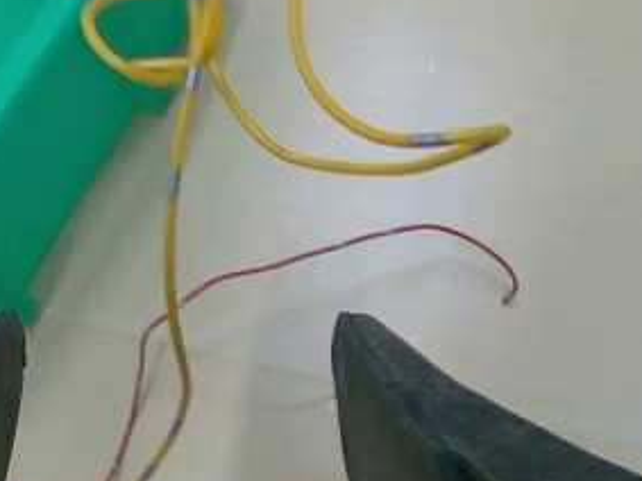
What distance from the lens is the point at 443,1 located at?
31.2 centimetres

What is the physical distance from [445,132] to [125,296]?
118 mm

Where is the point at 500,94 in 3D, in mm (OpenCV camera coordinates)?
(58, -48, 299)

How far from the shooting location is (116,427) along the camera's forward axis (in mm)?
277

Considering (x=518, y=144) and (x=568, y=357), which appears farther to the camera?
(x=518, y=144)

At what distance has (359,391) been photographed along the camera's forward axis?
0.127 meters

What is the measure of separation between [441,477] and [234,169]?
0.225 meters

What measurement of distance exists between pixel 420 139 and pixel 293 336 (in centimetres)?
7.5

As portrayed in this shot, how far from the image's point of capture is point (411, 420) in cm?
9.7

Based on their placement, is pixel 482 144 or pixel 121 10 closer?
pixel 121 10

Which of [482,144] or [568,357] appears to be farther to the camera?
[482,144]

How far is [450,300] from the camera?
0.915ft

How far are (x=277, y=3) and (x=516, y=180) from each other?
106 mm

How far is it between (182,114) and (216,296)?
65mm

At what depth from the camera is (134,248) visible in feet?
0.969

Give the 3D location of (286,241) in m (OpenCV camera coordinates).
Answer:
(-0.012, 0.000, 0.290)

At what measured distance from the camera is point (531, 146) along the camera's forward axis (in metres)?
0.292

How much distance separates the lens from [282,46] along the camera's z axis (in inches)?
12.33

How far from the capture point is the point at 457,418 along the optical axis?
98mm

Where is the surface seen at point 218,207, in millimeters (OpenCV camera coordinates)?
(-35, -11, 297)

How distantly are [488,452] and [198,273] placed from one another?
0.687ft
